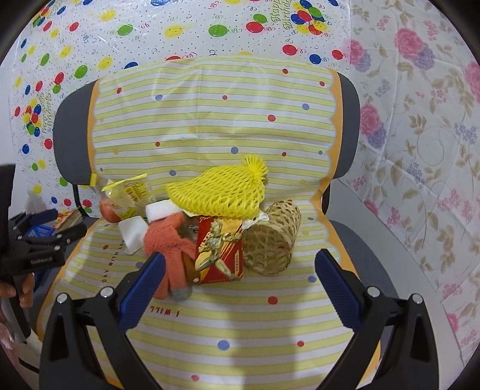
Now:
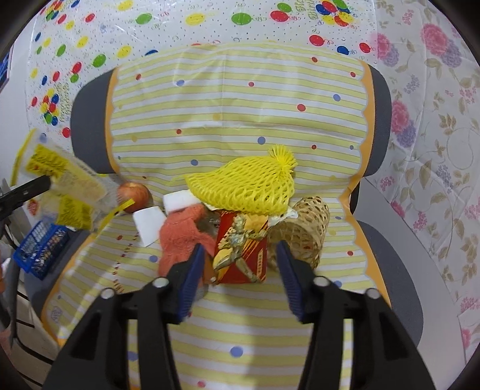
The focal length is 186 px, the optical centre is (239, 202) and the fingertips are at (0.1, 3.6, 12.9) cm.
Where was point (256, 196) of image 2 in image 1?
[229, 202]
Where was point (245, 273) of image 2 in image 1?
[224, 272]
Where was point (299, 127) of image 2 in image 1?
[270, 136]
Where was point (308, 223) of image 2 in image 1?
[279, 225]
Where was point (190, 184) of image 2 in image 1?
[170, 193]
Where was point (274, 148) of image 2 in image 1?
[247, 157]
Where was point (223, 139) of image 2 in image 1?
[199, 150]
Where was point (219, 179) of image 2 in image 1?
[196, 188]
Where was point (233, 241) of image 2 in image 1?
[211, 244]
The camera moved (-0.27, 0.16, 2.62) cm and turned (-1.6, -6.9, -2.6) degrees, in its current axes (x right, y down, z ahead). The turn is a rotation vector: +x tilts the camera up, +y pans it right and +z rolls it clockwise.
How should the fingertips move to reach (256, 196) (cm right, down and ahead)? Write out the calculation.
In image 1: (229, 202)
Lens distortion: small
Corrected for the turn = (229, 202) rotated by (1.6, 6.9, 2.6) degrees = (252, 197)
Disparity in x = 252 - 256 = -4 px, too small to triangulate
Depth by eye ≈ 21.8 cm
Right of the camera = (x - centre x) × depth / focal length = (256 - 239) × 21.8 / 186 = 2.0 cm
Down from the camera = (y - centre y) × depth / focal length = (196 - 202) × 21.8 / 186 = -0.7 cm
From the fingertips = (right, down, depth) - fingertips = (2.0, -0.7, 21.8) - (0.1, 3.6, 12.9) = (1.9, -4.3, 8.9) cm
Would closing now pinch that exact spot? no
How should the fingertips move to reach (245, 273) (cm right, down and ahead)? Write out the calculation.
In image 1: (224, 272)
Lens distortion: small
Corrected for the turn = (224, 272) rotated by (1.6, 6.9, 2.6) degrees = (243, 266)
Disparity in y = 266 - 273 = -7 px, too small to triangulate
Depth by eye ≈ 21.1 cm
Right of the camera ≈ 0.7 cm
Down from the camera ≈ 8.5 cm
From the fingertips = (right, down, depth) - fingertips = (0.7, 8.5, 21.1) - (0.1, 3.6, 12.9) = (0.6, 4.9, 8.2) cm
Would closing now pinch that exact spot? no
